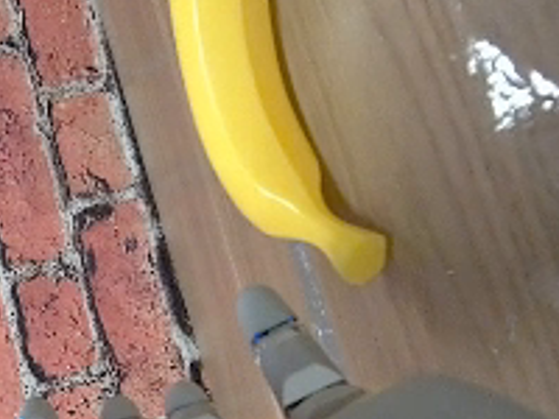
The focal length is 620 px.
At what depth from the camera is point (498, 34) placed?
0.169 m

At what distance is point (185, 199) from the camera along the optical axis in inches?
17.92

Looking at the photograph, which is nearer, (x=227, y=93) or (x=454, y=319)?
(x=454, y=319)

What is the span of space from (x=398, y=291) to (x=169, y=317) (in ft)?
1.126

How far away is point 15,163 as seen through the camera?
53.3 centimetres

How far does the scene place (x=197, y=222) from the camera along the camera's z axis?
441mm

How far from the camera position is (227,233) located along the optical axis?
38.1 centimetres

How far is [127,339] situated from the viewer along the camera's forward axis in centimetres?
52.9

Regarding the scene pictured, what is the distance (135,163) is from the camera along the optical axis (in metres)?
0.564

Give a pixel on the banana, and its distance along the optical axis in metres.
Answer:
(247, 48), 0.253 metres

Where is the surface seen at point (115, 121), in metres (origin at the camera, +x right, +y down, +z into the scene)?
(-0.141, -0.076, 0.567)

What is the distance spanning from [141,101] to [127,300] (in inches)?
5.98

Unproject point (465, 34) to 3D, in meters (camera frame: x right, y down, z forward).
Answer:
(0.037, -0.034, 0.177)

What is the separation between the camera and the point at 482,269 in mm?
190

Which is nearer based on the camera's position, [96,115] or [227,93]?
[227,93]

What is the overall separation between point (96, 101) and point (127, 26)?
96 mm

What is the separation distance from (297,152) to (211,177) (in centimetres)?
14.3

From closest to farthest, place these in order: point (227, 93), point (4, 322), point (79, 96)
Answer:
point (227, 93)
point (4, 322)
point (79, 96)
